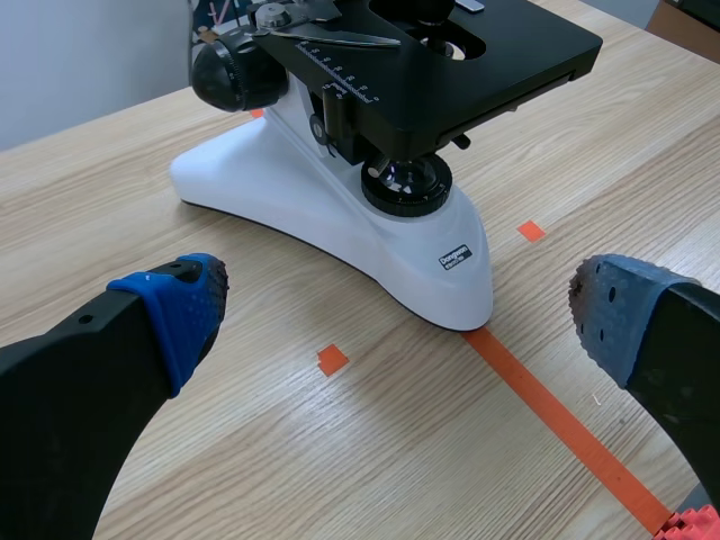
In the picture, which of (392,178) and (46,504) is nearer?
(46,504)

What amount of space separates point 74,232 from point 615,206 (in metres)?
0.494

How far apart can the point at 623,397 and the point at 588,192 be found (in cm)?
20.8

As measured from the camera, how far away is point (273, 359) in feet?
1.043

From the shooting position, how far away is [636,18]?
1.011 metres

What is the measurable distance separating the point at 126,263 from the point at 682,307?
1.260 feet

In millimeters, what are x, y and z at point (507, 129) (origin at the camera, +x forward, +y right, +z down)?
(480, 157, -162)

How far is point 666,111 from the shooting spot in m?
0.508

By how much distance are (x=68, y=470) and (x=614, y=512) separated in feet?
0.981

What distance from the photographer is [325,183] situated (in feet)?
1.098

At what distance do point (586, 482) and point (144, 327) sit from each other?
286mm

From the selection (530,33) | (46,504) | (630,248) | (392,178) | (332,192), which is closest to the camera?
(46,504)

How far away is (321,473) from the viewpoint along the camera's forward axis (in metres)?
0.274

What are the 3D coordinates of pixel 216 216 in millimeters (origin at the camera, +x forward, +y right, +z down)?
(398, -133, -55)

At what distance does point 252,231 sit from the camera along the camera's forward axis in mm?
388

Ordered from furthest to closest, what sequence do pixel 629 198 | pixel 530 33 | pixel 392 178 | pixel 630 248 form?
pixel 629 198 > pixel 630 248 > pixel 392 178 > pixel 530 33

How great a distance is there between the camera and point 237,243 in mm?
380

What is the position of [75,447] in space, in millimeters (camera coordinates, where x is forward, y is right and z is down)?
(70, -46, 27)

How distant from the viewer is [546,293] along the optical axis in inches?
14.00

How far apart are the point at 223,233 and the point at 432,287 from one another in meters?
0.196

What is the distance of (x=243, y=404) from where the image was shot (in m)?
0.299

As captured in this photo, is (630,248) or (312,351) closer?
(312,351)

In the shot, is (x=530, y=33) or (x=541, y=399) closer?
(x=530, y=33)
